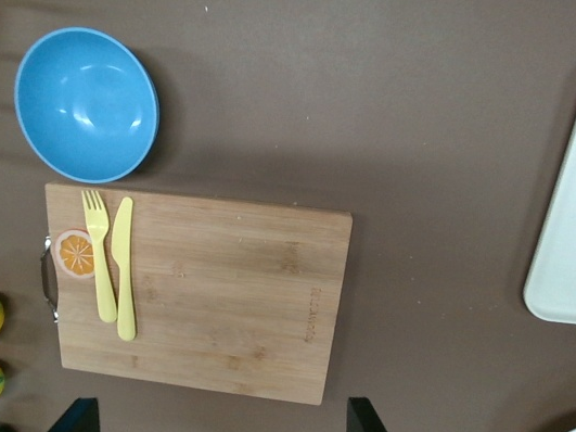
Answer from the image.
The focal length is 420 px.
Question: I'm trying to aim at the orange at (72, 245) — tell me the sideways and up/down shift.
Options: right: 7.5 inches, then up: 1.5 inches | left: 7.5 inches, then down: 1.5 inches | right: 7.5 inches, then down: 1.5 inches | left: 7.5 inches, then up: 1.5 inches
Answer: left: 7.5 inches, then up: 1.5 inches

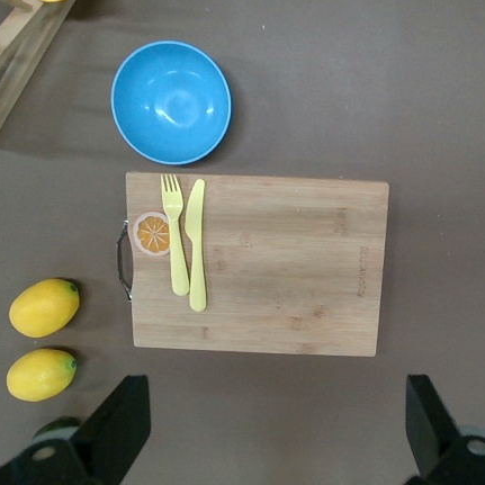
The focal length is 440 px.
Question: I'm trying to aim at the orange at (151, 234) — tell me the sideways and up/down shift.
Options: right: 7.4 inches, then up: 0.4 inches | left: 7.4 inches, then up: 0.4 inches
Answer: left: 7.4 inches, then up: 0.4 inches

